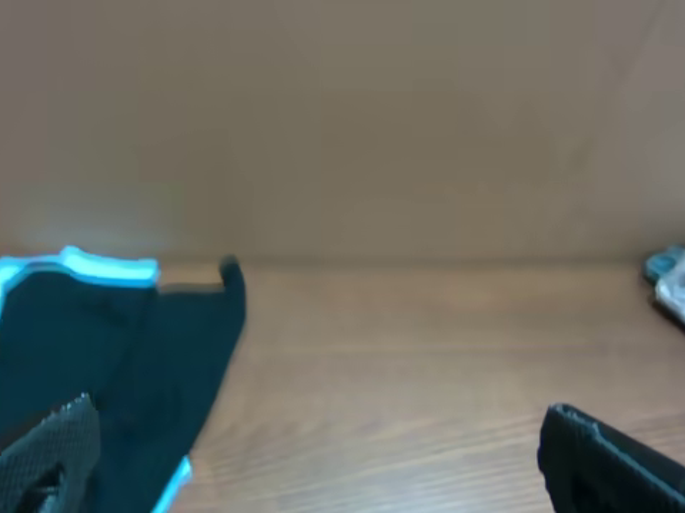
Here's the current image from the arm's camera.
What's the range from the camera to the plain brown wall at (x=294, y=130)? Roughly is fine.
21 in
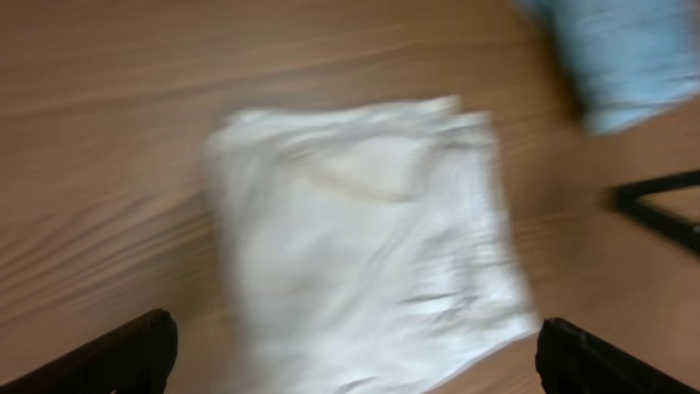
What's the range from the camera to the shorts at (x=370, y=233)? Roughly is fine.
16 in
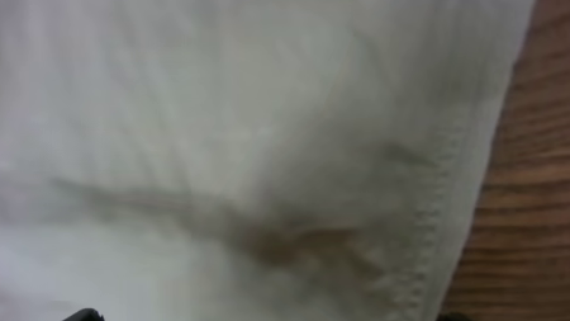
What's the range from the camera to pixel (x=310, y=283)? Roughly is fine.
8 in
